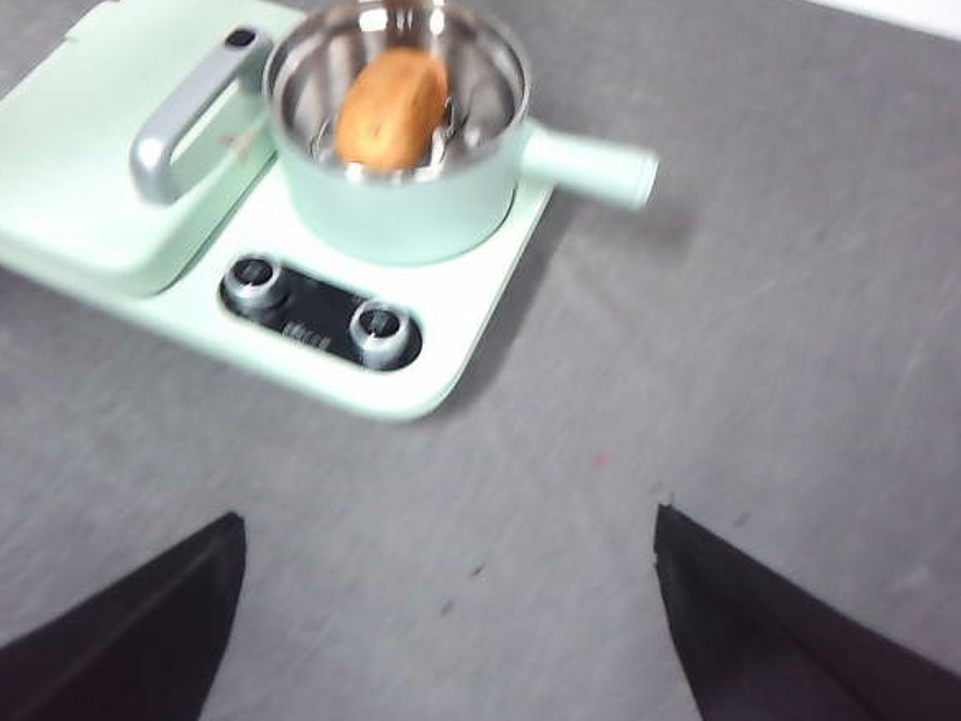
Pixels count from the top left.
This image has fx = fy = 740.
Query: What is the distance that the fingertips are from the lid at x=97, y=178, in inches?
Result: Roughly 16.7 inches
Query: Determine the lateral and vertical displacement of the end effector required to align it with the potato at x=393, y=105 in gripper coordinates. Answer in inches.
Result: 1.3 inches left; 2.1 inches up
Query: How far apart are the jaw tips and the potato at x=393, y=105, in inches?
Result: Roughly 14.3 inches
